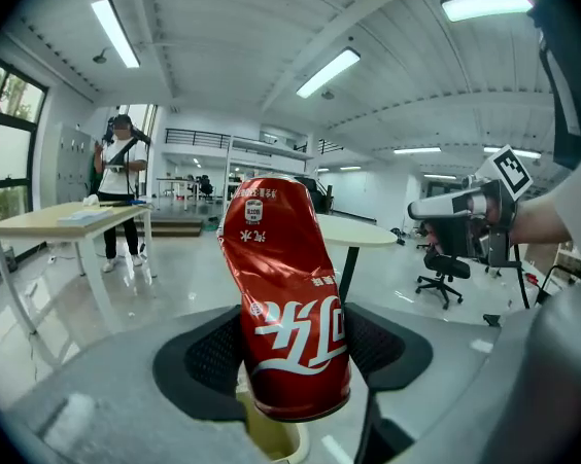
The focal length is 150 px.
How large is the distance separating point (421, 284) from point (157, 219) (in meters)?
4.53

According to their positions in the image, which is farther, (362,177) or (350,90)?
(362,177)

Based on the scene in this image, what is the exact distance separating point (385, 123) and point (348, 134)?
1177mm

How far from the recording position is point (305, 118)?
10.921 ft

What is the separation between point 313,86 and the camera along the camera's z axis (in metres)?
1.67

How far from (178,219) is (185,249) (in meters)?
1.09

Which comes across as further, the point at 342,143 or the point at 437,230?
the point at 342,143

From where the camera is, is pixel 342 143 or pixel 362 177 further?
pixel 362 177

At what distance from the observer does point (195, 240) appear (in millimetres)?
2396

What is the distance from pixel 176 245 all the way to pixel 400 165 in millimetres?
6505

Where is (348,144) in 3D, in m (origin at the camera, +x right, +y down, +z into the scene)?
(1.723, -2.605, 4.075)

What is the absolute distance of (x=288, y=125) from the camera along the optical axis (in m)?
3.29

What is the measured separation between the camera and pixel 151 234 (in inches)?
87.03

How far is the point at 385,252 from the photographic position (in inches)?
116.96

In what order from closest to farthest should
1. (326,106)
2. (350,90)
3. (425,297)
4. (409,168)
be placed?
(425,297) → (350,90) → (326,106) → (409,168)

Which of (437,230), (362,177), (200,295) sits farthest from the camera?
(362,177)

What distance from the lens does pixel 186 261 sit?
5.515 ft

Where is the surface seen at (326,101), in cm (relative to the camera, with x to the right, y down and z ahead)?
(68.9, -257.7, 246.2)

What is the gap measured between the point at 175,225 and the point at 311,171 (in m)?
3.27

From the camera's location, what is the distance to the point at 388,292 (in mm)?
1524

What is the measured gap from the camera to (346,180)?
5.69 meters

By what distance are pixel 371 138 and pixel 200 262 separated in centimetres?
492.1

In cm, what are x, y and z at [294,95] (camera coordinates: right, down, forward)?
(5.8, -262.3, 238.4)
